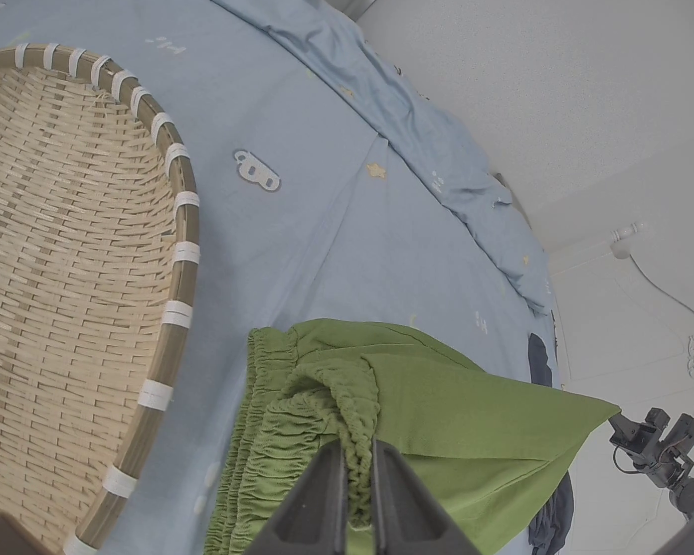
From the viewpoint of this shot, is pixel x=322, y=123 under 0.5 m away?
yes
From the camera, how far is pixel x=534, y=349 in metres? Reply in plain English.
In camera coordinates, pixel x=534, y=349 has a depth of 0.563 m.
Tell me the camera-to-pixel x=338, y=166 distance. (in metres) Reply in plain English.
The distance from the camera to pixel x=338, y=166 is 0.311 m.
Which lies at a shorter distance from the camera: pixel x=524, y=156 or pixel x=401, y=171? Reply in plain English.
Looking at pixel x=524, y=156 and pixel x=401, y=171, the camera sits closer to pixel x=401, y=171.
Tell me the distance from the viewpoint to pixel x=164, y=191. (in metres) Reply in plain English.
The depth of pixel x=164, y=191 is 0.124 m.
